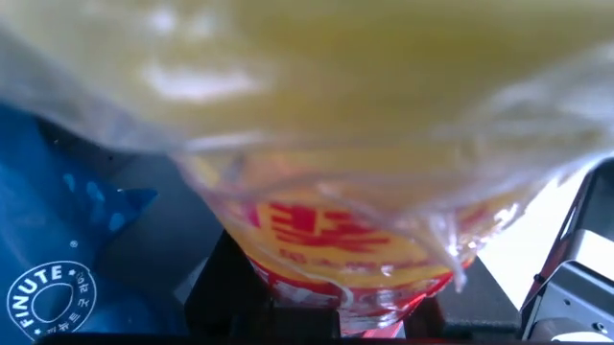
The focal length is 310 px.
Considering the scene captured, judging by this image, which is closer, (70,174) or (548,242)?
(70,174)

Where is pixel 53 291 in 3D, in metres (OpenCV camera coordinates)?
(-0.099, 0.045, 0.121)

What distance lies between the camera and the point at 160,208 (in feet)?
1.011

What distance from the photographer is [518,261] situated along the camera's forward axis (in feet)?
1.294

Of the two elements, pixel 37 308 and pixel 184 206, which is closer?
pixel 37 308

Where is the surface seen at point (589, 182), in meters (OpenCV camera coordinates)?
(0.363, 0.007, 0.398)

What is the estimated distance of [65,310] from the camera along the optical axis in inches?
4.82

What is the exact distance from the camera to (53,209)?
13.9 centimetres

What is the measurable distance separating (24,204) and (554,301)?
0.468 metres

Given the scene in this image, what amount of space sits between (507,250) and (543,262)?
1.64 inches

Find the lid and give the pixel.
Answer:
[355,144]

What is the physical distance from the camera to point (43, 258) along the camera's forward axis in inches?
4.81

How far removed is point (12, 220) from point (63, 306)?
3.9cm

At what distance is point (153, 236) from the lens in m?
0.292

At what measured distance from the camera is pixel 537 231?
41.0cm

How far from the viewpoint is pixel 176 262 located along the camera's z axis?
10.96 inches

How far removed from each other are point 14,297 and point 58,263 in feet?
0.053

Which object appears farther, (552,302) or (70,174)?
(552,302)
